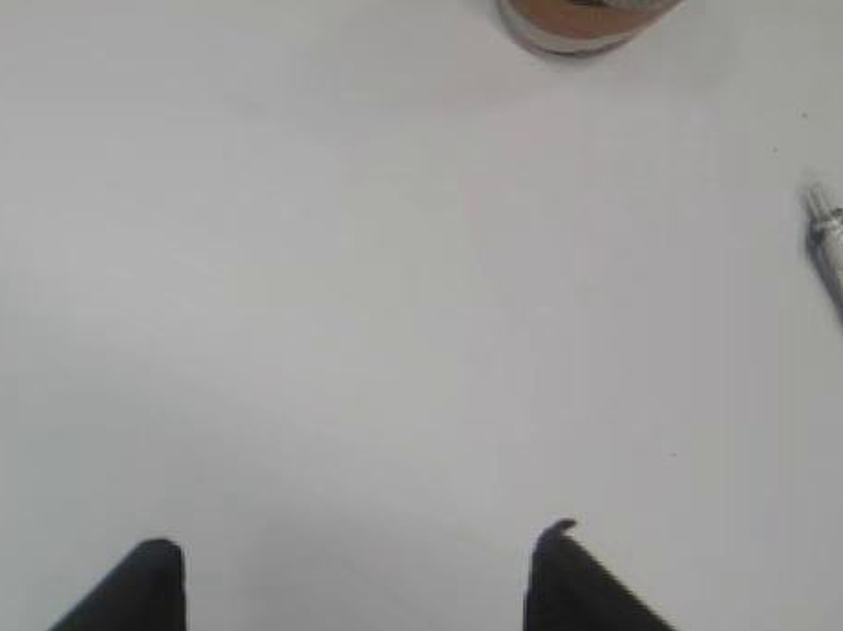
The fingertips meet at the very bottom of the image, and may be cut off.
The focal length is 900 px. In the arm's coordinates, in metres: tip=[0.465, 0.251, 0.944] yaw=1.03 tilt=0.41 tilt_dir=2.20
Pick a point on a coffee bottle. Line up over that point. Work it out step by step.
Coffee bottle: at (565, 2)
Going straight down, the gripper lands at: (260, 462)
Gap right in the image: about 0.088 m
Gap up in the image: about 0.141 m
Image right, in the arm's axes = (cos(yaw), sin(yaw)) = (cos(1.03), sin(1.03)) = (0.515, 0.857)
Image up, in the arm's axes = (-sin(yaw), cos(yaw)) = (-0.857, 0.515)
Move = gap right * image right + gap up * image up = 0.088 * (0.515, 0.857) + 0.141 * (-0.857, 0.515) = (-0.076, 0.148) m
New position = tip + move = (0.465, 0.251) + (-0.076, 0.148) = (0.389, 0.399) m
Distance to move = sqrt((-0.076)^2 + 0.148^2) = 0.166 m
Lined up before moving (within 0.02 m)? 0.166 >= 0.02, so no
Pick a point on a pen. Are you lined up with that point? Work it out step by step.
Pen: at (834, 247)
Going straight down, the gripper lands at: (260, 462)
Gap right in the image: about 0.201 m
Gap up in the image: about 0.075 m
Image right, in the arm's axes = (cos(yaw), sin(yaw)) = (cos(1.03), sin(1.03)) = (0.515, 0.857)
Image up, in the arm's axes = (-sin(yaw), cos(yaw)) = (-0.857, 0.515)
Move = gap right * image right + gap up * image up = 0.201 * (0.515, 0.857) + 0.075 * (-0.857, 0.515) = (0.039, 0.211) m
New position = tip + move = (0.465, 0.251) + (0.039, 0.211) = (0.504, 0.462) m
Distance to move = sqrt(0.039^2 + 0.211^2) = 0.215 m
Lined up (within 0.02 m)? 0.215 >= 0.02, so no
